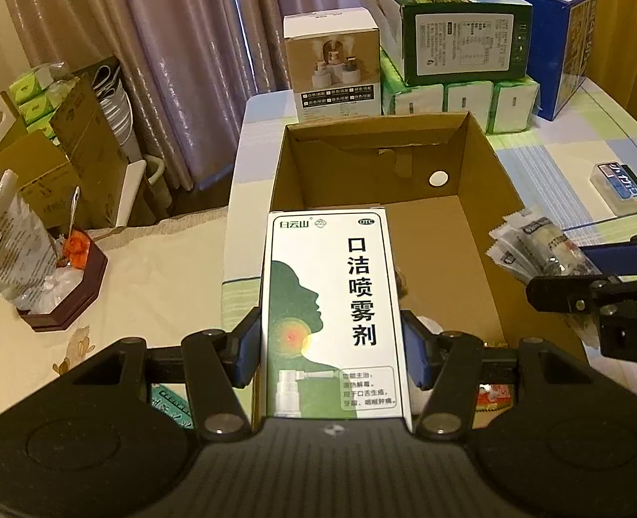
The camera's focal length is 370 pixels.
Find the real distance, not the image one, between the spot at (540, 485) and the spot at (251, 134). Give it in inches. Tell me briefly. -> Around 25.8 inches, point to point.
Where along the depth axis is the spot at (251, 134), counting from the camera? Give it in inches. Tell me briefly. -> The depth is 24.6 inches.
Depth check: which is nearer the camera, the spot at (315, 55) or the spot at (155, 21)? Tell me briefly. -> The spot at (315, 55) is nearer.
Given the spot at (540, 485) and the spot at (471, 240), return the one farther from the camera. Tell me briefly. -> I think the spot at (471, 240).
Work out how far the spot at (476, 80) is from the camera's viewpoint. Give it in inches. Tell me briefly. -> Looks like 18.6 inches.
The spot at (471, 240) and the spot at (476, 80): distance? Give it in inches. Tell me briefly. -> roughly 9.9 inches
